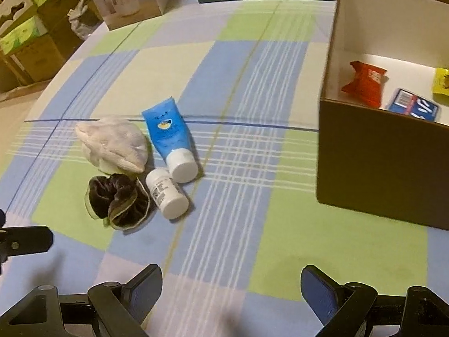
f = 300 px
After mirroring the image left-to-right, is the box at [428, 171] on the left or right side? left
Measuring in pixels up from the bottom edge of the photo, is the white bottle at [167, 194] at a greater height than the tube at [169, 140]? no
